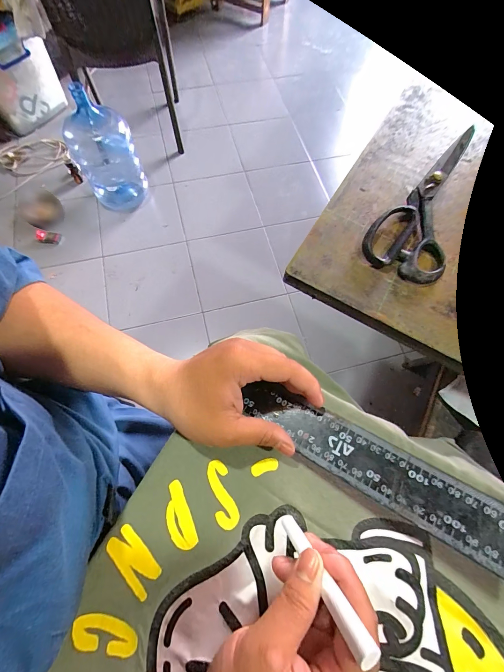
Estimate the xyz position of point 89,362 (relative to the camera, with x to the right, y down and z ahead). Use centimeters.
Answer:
(-12.1, 2.0, 21.4)

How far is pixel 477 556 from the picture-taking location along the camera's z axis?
0.544 feet

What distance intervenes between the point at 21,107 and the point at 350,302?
2658mm

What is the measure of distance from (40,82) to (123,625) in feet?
8.633

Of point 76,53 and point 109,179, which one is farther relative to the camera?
point 76,53

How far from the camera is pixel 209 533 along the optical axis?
0.660 ft

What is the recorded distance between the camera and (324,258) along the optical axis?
0.973 feet

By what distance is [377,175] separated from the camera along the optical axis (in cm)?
34.5

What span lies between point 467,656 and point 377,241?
1.080 feet

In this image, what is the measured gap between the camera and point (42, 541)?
14.4 centimetres

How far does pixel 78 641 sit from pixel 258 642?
0.415 feet

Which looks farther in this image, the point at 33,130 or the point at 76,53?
the point at 33,130

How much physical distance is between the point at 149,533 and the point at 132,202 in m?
1.748

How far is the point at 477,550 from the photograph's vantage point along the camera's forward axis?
0.547 feet

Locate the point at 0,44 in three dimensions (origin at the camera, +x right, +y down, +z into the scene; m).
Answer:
(-1.422, -1.647, 1.624)

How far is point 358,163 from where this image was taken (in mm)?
355

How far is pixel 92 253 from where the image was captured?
1.533 metres

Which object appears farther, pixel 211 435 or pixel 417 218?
pixel 417 218

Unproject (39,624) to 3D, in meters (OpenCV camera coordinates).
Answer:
(-0.112, 0.151, 0.151)

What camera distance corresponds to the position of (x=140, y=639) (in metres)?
0.178

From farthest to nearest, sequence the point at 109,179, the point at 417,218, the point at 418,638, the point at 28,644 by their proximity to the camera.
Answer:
the point at 109,179, the point at 417,218, the point at 418,638, the point at 28,644

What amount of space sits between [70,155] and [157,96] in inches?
32.12

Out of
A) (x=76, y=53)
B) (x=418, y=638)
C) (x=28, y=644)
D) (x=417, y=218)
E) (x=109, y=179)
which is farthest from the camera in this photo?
(x=76, y=53)
